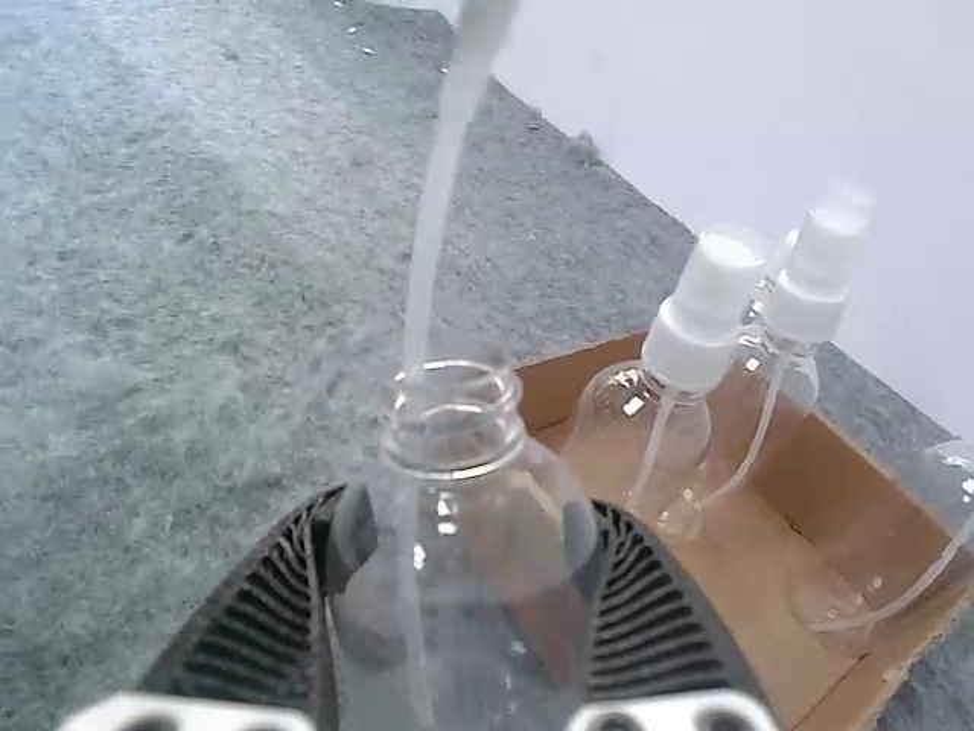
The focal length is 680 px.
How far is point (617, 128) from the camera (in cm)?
61.7
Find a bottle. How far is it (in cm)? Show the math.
Position in the image: (461, 564)
Edge pixels: (329, 542), (595, 542)
Size in the image = 595 - 329 = 266 px
Real size: about 4.1 cm
Depth = focal length * real size / size in the image = 680 * 4.1 / 266 = 10.5 cm
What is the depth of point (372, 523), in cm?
10.6
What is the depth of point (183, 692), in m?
0.08
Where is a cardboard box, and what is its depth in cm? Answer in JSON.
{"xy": [779, 541], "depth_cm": 35.3}
